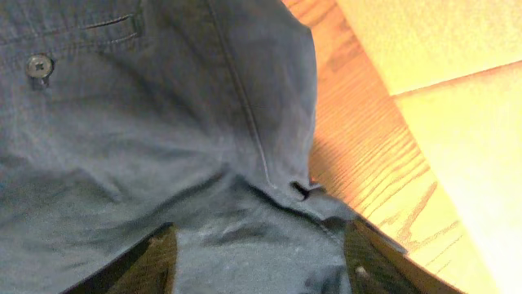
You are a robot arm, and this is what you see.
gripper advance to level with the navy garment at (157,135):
3 inches
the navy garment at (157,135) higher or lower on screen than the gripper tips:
higher
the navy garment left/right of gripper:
left
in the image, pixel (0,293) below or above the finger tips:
below
